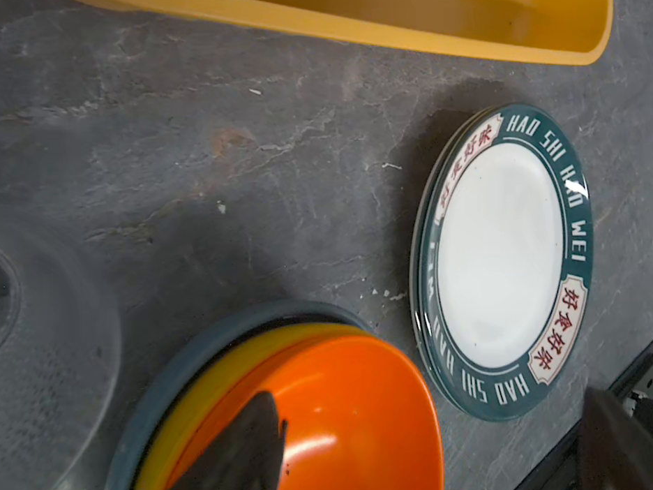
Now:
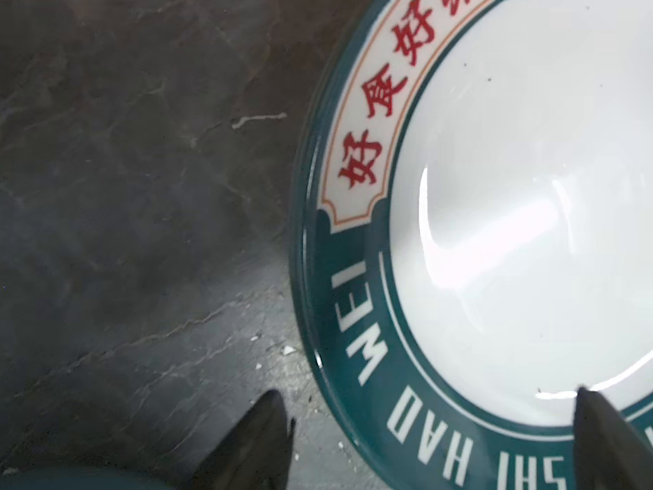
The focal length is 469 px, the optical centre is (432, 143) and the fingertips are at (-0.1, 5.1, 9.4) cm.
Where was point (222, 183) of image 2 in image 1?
[372, 192]
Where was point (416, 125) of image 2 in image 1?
[458, 188]
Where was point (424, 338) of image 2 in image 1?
[444, 293]
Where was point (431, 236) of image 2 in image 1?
[452, 242]
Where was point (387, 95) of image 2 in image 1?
[457, 170]
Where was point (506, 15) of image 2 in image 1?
[492, 152]
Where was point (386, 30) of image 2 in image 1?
[465, 143]
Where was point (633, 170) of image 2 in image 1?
[520, 239]
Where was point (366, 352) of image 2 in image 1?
[429, 288]
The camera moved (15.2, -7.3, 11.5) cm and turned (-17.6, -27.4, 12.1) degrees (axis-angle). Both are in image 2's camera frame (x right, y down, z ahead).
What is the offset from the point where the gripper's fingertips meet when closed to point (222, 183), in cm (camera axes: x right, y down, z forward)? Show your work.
Match in image 1: (372, 192)
Lens distortion: small
Without the rotation = (372, 192) rotated by (17.6, 27.4, -12.1) degrees = (601, 30)
Parallax in x = 601 − 222 = 379 px
Pixels from centre = 601 − 432 = 169 px
Depth = (focal length × move right − pixels from centre × move ahead) ÷ parallax = (469 × 15.2 − 169 × 11.5) ÷ 379 = (7128.8 − 1943.5) ÷ 379 = 5185.3 ÷ 379 = 13.7 cm
Right of the camera = (x − centre x) × depth ÷ focal length = (222 − 432) × 13.7 ÷ 469 = -6.1 cm
Down from the camera = (y − centre y) × depth ÷ focal length = (183 − 143) × 13.7 ÷ 469 = 1.2 cm
Offset = (right, down, depth) − fingertips = (-6.1, 1.2, 13.7) − (-0.1, 5.1, 9.4) = (-6.0, -3.9, 4.3) cm
Between the fingers? no
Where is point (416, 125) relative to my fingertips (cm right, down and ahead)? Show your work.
Match in image 1: (458, 188)
Lens distortion: small
Without the rotation = (458, 188) rotated by (17.6, 27.4, -12.1) degrees = (707, 0)
Parallax in x = 707 − 416 = 291 px
Pixels from centre = 707 − 432 = 275 px
Depth = (focal length × move right − pixels from centre × move ahead) ÷ parallax = (469 × 15.2 − 275 × 11.5) ÷ 291 = (7128.8 − 3162.5) ÷ 291 = 3966.3 ÷ 291 = 13.6 cm
Right of the camera = (x − centre x) × depth ÷ focal length = (416 − 432) × 13.6 ÷ 469 = -0.5 cm
Down from the camera = (y − centre y) × depth ÷ focal length = (125 − 143) × 13.6 ÷ 469 = -0.5 cm
Offset = (right, down, depth) − fingertips = (-0.5, -0.5, 13.6) − (-0.1, 5.1, 9.4) = (-0.4, -5.6, 4.2) cm
Between the fingers? no
